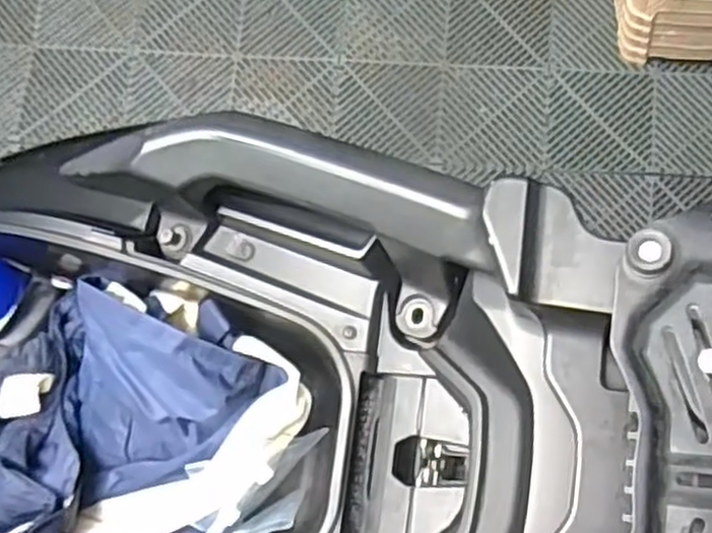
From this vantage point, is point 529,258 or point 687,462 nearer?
point 687,462

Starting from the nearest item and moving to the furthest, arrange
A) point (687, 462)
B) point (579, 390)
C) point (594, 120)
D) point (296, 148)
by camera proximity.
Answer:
point (687, 462), point (579, 390), point (296, 148), point (594, 120)

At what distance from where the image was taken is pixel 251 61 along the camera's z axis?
5.239 feet

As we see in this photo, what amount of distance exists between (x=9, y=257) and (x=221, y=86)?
0.940 metres

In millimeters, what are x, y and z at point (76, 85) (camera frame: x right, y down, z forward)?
(-521, -341, 1665)

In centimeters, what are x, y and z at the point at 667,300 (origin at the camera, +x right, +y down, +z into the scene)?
(16.6, 1.7, 39.0)

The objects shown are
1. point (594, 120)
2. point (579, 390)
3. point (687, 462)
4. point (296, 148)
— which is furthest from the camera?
point (594, 120)

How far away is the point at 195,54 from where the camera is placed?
5.335 feet

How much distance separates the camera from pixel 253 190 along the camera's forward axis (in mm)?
535

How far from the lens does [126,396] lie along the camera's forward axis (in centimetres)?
62.6

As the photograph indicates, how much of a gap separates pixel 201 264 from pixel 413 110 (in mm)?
1003

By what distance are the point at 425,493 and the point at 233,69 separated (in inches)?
49.40

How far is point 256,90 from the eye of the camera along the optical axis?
1.587 meters

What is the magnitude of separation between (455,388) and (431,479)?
2.68 inches

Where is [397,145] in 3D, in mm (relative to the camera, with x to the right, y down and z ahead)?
(87, -225, 1499)

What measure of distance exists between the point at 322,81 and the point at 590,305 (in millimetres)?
1230

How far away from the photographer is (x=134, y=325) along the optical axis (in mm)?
594

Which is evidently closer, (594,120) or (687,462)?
(687,462)

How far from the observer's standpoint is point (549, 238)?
1.377 feet

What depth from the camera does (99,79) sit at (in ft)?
5.431

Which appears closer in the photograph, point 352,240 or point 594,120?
point 352,240

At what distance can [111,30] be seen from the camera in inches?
65.38

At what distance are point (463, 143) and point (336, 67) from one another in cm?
29.2
